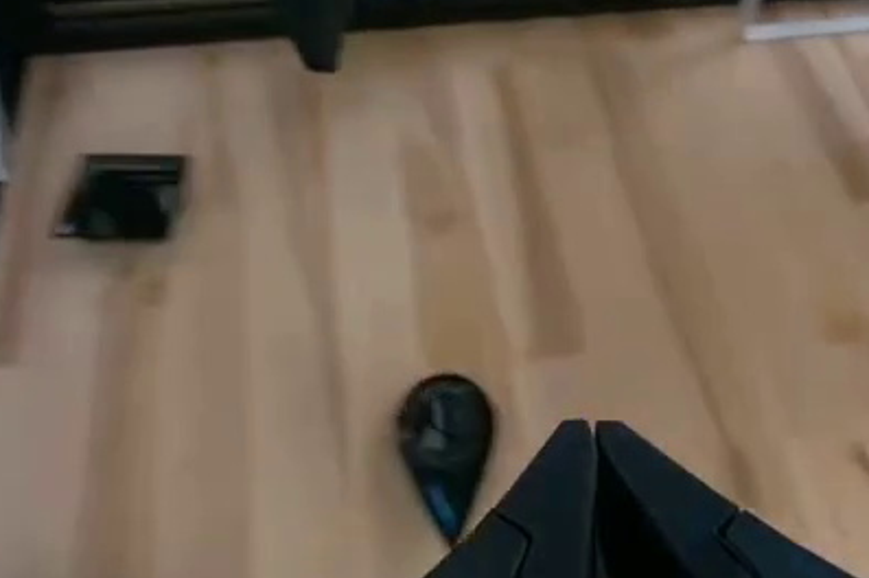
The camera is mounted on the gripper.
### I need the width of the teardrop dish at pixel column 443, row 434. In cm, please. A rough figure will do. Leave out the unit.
4

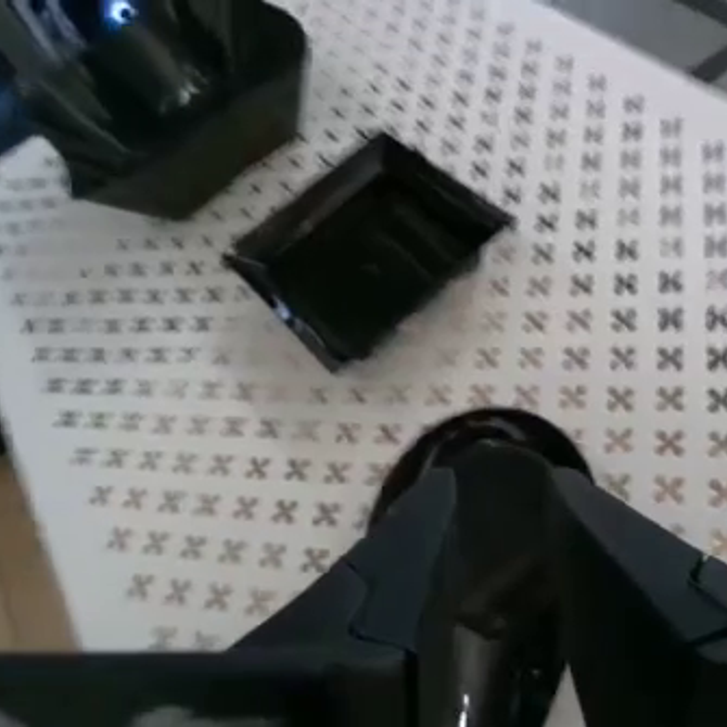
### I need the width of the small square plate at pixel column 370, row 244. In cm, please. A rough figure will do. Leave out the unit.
6

